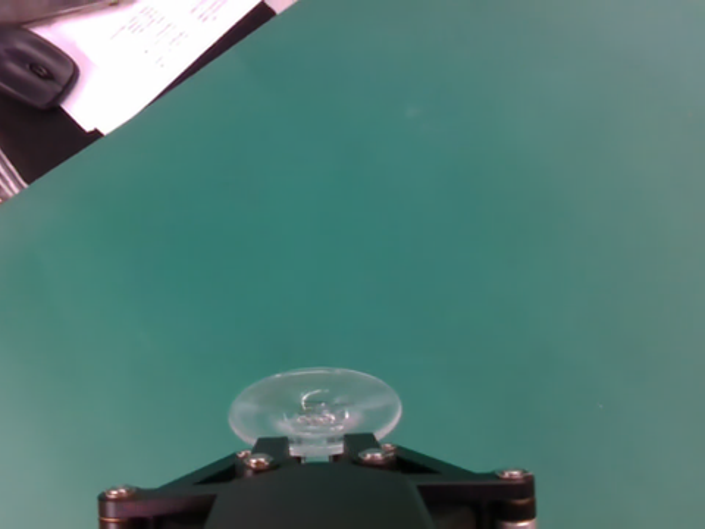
**Check whether the distance from the camera to the surface at 635,275 is below 1000 millimeters. Write 1 for yes and 0 for no.**
1

**distance from camera to the surface at 215,332?**
roughly 492 millimeters

**Guess how far the surface at 481,25 is from the lens.**
roughly 584 millimeters

**Is the surface at 572,83 nearer the camera than the surface at 128,482, or is it the reverse?**
the surface at 128,482

**Compute the depth of the surface at 570,324 in camera coordinates.**
roughly 484 millimeters

